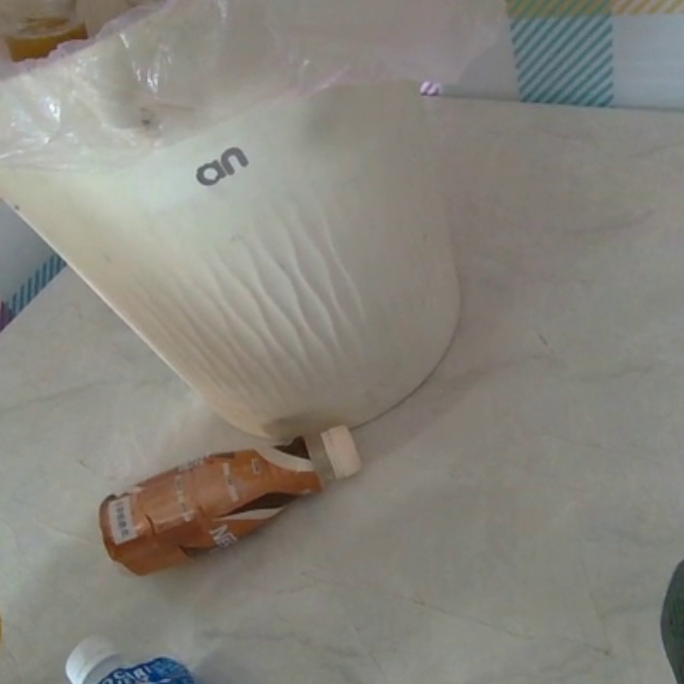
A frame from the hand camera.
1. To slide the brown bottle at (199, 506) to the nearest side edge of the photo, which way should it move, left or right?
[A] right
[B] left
B
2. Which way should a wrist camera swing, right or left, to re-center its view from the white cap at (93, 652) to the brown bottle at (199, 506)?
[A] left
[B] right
B
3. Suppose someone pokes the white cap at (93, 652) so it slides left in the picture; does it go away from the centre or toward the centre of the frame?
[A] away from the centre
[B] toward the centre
A
